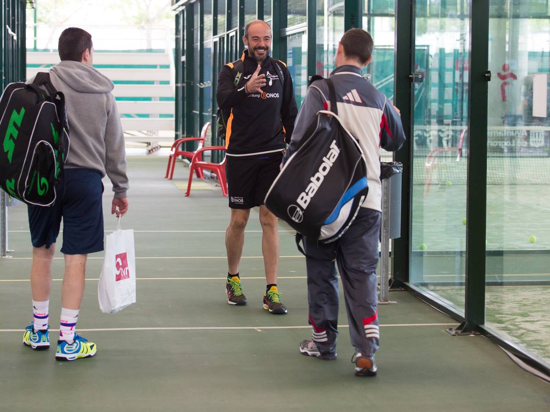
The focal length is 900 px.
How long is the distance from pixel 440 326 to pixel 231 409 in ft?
6.15

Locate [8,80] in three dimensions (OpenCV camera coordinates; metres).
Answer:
(-3.88, -1.83, 13.00)

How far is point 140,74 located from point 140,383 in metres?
22.3

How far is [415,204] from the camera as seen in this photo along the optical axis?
19.8 ft

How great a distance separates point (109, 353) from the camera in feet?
14.5

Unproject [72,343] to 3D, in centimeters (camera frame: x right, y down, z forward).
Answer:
(-96, 66, 426)

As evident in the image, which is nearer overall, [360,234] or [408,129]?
[360,234]

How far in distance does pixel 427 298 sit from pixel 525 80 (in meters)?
1.48

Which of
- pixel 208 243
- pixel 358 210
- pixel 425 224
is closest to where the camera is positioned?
pixel 358 210

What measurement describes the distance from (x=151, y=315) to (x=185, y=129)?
14.9m

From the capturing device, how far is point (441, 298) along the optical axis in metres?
5.68

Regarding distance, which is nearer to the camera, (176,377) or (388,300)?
(176,377)

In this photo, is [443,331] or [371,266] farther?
[443,331]

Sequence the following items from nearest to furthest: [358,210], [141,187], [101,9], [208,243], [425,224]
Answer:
[358,210] < [425,224] < [208,243] < [141,187] < [101,9]

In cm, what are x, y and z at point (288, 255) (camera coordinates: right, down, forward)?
(12, 42, 763)

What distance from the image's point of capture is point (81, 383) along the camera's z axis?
390 centimetres

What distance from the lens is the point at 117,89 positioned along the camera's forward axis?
2435 centimetres

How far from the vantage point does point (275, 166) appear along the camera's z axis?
17.6 ft

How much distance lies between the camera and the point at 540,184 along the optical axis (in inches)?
220

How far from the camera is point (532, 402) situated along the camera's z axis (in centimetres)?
381

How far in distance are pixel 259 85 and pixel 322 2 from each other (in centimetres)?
357

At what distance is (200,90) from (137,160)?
9.80 ft

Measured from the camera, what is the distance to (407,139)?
19.6ft
